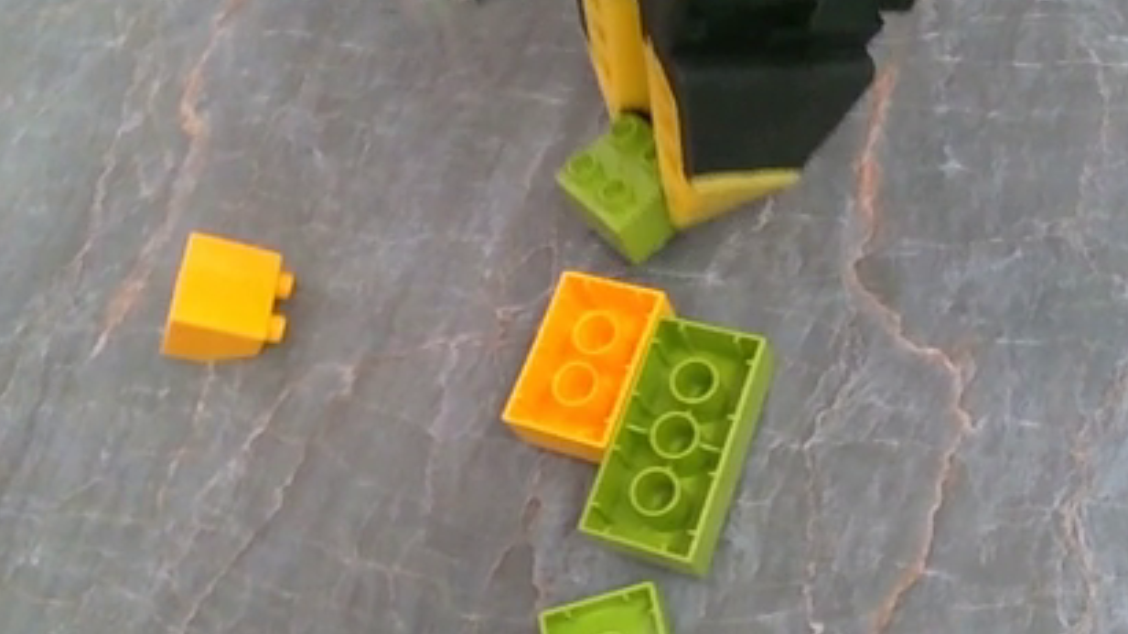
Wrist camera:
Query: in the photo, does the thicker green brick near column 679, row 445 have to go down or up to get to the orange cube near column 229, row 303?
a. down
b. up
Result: b
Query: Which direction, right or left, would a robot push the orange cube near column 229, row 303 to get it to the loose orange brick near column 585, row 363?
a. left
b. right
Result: b
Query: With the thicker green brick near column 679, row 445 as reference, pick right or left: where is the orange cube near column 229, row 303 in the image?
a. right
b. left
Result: b
